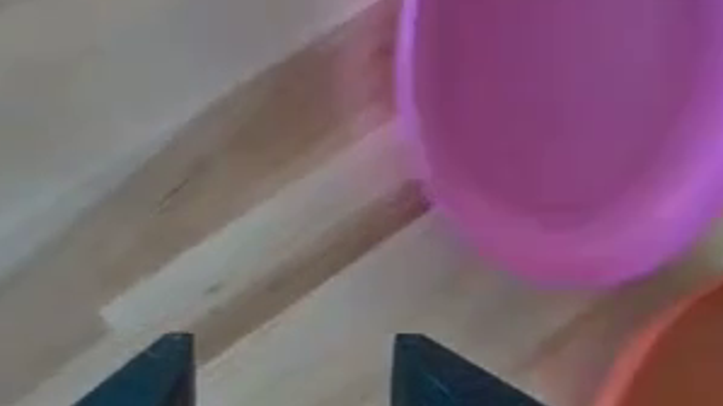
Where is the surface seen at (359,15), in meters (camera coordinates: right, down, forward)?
(-0.002, -0.074, 0.317)

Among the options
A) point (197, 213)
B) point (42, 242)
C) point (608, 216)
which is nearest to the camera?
point (42, 242)

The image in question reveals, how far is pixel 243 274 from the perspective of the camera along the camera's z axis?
0.308 m

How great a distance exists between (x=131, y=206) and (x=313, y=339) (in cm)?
9.7

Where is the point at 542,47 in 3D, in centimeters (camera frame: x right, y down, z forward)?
(7.6, -6.7, 35.7)

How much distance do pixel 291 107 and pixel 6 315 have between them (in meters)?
0.134

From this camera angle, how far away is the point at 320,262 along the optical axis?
325mm

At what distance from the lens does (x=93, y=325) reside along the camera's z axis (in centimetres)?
28.2

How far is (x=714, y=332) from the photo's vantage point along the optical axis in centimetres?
43.3

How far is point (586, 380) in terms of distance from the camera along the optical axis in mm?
405

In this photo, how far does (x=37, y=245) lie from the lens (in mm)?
268

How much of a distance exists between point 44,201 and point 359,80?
0.434 feet

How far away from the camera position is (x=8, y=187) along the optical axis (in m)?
0.260

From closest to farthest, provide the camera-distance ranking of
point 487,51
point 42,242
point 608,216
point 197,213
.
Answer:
point 42,242 → point 197,213 → point 487,51 → point 608,216

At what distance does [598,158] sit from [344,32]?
0.140 meters

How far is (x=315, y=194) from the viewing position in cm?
31.9

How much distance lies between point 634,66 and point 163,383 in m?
0.342

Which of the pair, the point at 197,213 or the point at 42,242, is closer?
the point at 42,242

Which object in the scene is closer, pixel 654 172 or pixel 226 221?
pixel 226 221

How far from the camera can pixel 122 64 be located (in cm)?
27.4

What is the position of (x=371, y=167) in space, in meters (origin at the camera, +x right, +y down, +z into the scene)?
(0.002, -0.014, 0.329)

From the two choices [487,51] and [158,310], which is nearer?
[158,310]

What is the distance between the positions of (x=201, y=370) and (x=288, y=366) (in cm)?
3.8
